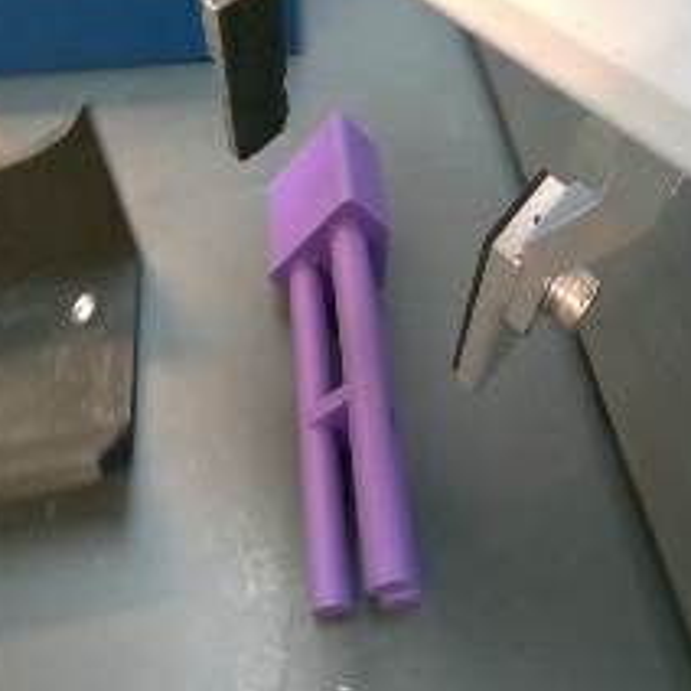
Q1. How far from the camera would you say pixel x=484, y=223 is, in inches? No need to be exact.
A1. 11

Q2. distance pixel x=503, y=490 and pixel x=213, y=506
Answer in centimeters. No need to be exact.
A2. 12

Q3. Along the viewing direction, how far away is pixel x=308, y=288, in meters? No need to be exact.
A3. 0.22

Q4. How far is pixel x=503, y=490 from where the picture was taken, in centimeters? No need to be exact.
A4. 21

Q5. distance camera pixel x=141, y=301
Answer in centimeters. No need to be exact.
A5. 25

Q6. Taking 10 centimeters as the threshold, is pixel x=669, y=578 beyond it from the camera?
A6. yes

